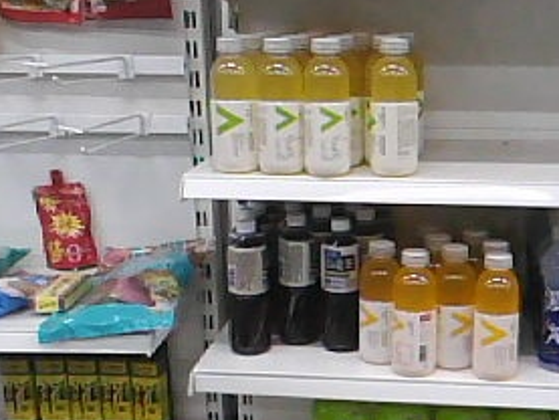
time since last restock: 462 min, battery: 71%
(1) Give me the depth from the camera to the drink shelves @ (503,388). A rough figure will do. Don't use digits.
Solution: one hundred forty centimetres
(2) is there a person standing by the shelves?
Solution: no, nobody's in view
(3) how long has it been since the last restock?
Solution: 462 min
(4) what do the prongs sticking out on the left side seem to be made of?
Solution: metal wire
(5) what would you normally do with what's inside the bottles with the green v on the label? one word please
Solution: drink
